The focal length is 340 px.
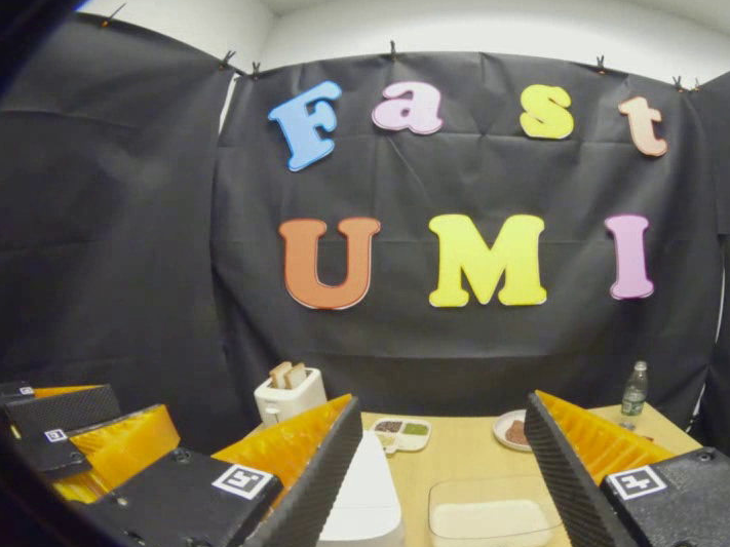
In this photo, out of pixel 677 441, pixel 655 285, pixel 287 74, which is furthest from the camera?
pixel 287 74

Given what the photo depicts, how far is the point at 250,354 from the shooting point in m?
1.02

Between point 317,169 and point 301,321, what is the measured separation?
562 millimetres

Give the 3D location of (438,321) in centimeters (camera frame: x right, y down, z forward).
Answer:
(21.9, 16.6, 95.5)

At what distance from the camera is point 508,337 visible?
35.31 inches

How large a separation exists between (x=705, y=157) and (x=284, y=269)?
169.9 centimetres

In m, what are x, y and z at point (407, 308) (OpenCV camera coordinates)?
(0.126, 0.120, 0.980)

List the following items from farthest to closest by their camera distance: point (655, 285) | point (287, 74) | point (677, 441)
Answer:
1. point (287, 74)
2. point (655, 285)
3. point (677, 441)

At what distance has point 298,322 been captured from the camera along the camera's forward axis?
1049 millimetres

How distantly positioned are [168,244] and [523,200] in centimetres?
115.2

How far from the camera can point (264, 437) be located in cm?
10.3

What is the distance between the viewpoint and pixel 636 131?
30.42 inches

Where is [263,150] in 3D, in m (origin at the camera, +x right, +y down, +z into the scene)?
(-0.381, -0.481, 1.044)

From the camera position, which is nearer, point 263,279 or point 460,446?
point 460,446

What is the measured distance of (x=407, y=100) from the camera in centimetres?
96.6

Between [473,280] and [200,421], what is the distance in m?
1.05

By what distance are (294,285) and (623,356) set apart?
1126mm

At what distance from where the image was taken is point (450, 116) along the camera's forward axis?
942 millimetres

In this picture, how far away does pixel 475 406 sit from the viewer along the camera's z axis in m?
0.91

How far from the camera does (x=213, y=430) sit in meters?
0.90

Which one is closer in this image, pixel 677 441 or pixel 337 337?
pixel 677 441

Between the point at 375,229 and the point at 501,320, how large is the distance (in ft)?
1.65

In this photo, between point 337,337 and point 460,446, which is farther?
point 337,337
